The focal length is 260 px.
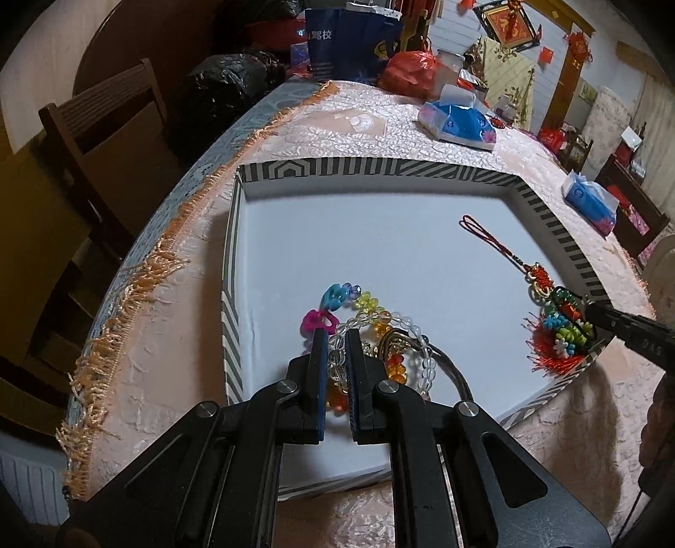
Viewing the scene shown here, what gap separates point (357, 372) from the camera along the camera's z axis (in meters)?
0.088

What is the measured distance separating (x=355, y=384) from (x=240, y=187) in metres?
0.177

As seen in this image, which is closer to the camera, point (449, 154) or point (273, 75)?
point (449, 154)

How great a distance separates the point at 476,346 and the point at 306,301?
4.72 inches

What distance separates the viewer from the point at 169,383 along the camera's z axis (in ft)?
0.408

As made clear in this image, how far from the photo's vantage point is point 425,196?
0.819 feet

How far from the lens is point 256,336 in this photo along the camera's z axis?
5.82 inches

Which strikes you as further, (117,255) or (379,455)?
(117,255)

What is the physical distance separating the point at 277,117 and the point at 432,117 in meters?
0.273

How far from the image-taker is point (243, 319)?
0.489 feet

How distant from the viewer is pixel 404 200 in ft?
0.790

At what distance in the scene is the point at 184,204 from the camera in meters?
0.220

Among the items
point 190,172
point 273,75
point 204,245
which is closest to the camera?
point 204,245

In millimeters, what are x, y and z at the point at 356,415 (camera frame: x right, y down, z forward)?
(7, 42, 71)

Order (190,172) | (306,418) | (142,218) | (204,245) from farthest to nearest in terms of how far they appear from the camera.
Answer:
(142,218) > (190,172) > (204,245) > (306,418)

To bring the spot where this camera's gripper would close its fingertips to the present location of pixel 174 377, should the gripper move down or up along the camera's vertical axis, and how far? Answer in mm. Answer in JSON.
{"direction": "down", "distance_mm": 26}

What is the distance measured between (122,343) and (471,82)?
100.0 cm

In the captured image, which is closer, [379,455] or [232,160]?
[379,455]

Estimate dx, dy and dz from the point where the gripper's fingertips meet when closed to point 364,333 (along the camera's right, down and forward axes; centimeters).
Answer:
(1.8, -0.1, 2.1)

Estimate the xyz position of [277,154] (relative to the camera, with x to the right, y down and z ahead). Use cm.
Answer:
(-6.8, -14.8, 28.6)

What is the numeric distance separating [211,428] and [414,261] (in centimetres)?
17.7

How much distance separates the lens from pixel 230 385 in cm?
10.0

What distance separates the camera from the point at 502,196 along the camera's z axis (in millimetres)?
275

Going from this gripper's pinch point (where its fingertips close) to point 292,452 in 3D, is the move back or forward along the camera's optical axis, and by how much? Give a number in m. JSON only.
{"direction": "back", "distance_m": 0.020}

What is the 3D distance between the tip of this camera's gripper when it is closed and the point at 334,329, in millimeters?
20

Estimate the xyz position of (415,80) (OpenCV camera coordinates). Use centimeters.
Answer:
(21.9, -52.5, 52.7)

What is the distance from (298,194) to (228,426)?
20.4cm
